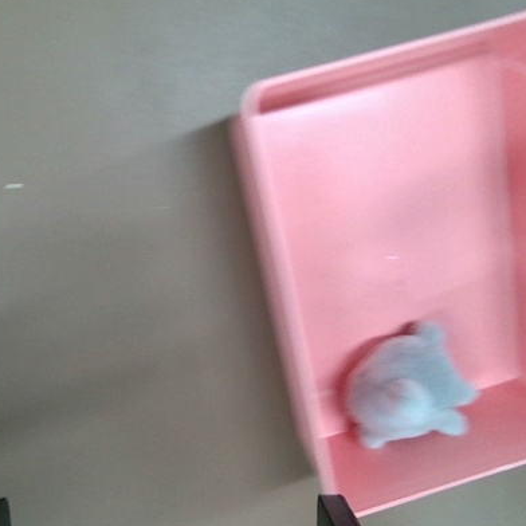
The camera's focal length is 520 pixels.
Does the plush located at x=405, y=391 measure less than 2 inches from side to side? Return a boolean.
False
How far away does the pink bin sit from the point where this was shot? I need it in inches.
Roughly 16.9 inches.
